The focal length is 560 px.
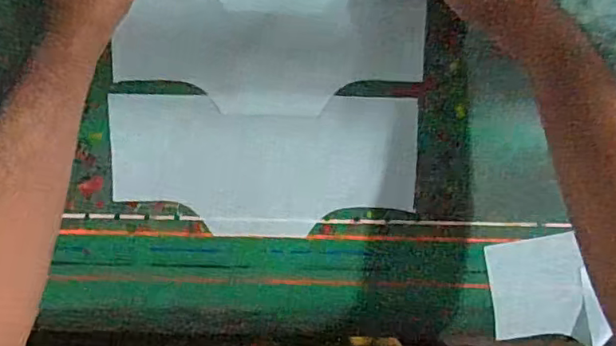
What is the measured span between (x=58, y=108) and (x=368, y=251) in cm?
30.7

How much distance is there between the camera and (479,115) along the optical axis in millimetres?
522

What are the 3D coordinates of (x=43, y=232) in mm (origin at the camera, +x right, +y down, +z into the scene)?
(-193, 43, 405)

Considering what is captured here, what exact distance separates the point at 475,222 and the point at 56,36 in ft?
1.326

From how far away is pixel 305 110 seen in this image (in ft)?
1.752

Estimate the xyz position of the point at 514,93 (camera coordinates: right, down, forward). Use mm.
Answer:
(191, -74, 516)

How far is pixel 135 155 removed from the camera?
542 mm

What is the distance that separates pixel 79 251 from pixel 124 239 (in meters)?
0.044

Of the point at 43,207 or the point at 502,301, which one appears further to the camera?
the point at 502,301

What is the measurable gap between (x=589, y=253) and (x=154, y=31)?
406 mm

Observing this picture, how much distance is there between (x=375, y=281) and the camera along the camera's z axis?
55.4 centimetres

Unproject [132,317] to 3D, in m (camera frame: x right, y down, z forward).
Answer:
(-0.173, 0.143, 0.549)

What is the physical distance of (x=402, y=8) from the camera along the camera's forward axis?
509mm

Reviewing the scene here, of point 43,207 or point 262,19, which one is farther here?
point 262,19

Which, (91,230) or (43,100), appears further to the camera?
(91,230)

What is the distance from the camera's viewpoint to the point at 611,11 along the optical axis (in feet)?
1.686

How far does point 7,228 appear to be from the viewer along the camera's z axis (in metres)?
0.382

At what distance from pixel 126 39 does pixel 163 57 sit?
3.6 cm

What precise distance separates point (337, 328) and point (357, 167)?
0.163 m

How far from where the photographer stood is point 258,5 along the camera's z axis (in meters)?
0.517

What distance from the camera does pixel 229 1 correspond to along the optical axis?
1.685 ft
